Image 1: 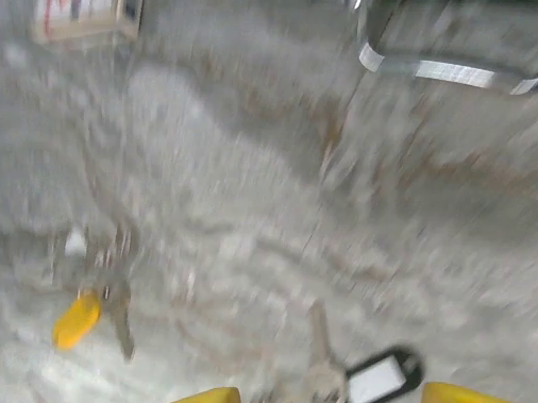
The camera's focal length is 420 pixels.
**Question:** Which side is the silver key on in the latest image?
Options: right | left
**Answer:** left

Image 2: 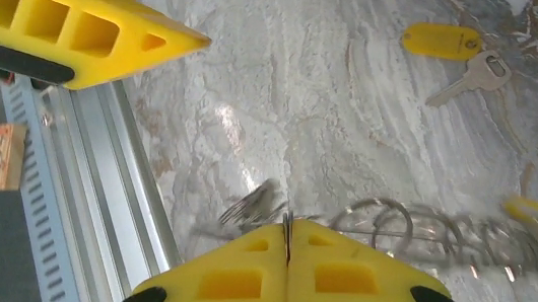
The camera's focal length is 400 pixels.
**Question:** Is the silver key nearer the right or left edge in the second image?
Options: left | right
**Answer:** right

